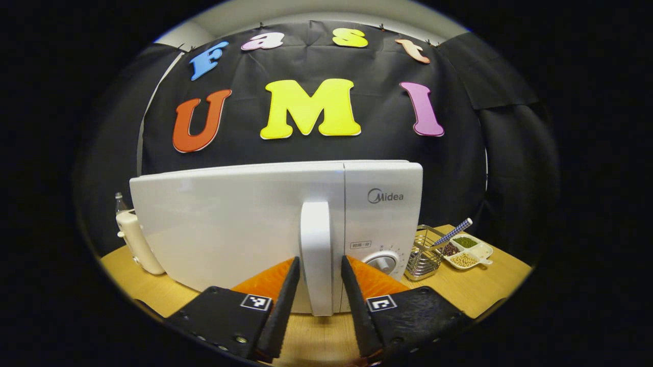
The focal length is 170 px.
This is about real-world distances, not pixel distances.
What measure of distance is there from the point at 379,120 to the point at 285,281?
59.2 cm

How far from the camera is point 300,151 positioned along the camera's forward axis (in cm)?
51.5

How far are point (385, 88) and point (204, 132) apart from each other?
747 millimetres

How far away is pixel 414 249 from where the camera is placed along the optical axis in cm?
26.9

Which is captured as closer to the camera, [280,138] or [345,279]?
[345,279]

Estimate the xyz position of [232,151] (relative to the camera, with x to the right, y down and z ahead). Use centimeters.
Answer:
(-32.3, -13.8, 49.5)

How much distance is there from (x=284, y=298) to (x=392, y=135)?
0.592 m

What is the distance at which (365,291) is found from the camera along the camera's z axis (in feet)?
0.250

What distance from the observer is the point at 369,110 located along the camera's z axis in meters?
0.520

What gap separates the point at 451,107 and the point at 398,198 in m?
0.829

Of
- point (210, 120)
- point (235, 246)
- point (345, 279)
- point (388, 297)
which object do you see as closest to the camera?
point (388, 297)

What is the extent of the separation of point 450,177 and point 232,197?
0.767 meters

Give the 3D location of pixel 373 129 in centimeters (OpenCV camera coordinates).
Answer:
(17.2, -22.7, 52.1)

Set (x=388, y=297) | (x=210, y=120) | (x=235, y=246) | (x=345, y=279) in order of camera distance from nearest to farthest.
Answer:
(x=388, y=297) < (x=345, y=279) < (x=235, y=246) < (x=210, y=120)

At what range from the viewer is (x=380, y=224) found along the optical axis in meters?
0.125

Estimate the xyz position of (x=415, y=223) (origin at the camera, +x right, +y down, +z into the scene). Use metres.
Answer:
(0.082, 0.038, 0.127)

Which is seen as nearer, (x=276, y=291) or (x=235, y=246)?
(x=276, y=291)

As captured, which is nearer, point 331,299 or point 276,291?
point 276,291

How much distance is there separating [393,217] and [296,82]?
2.078 feet

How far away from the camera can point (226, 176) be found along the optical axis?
0.378 ft

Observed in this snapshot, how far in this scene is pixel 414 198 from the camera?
0.123 meters

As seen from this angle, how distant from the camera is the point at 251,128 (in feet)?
1.630

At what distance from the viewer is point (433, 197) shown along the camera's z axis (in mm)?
559
